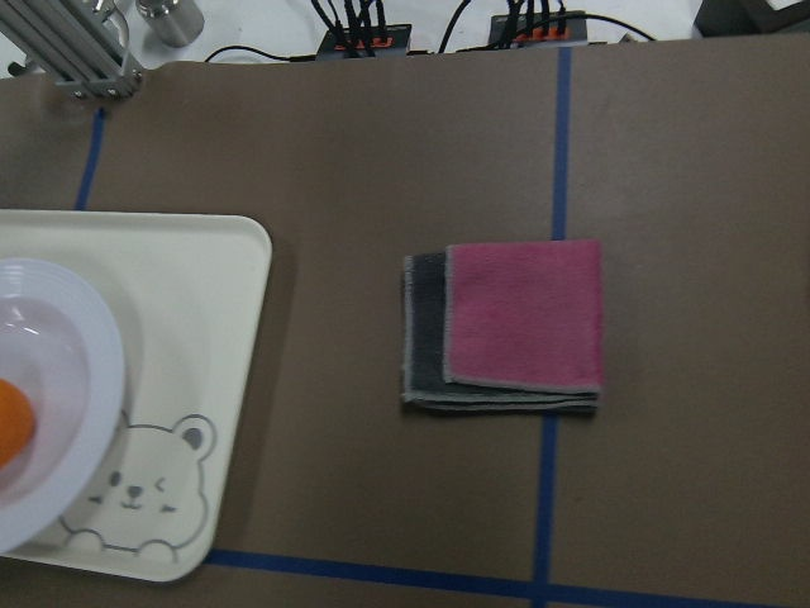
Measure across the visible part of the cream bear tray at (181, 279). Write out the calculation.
Actual span ≈ 26.2 cm
Edge pixels: (125, 576), (136, 215)
Apparent span = √((136 − 125)² + (576 − 215)²) = 361 px
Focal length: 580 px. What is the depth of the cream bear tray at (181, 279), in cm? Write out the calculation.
Distance from the camera = focal length × actual span / apparent span = 580 × 26.2 / 361 = 42.1 cm
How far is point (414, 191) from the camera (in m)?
0.451
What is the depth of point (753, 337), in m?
0.393
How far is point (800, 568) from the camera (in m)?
0.359
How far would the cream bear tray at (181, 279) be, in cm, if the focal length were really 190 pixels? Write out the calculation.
Distance from the camera = focal length × actual span / apparent span = 190 × 26.2 / 361 = 13.8 cm
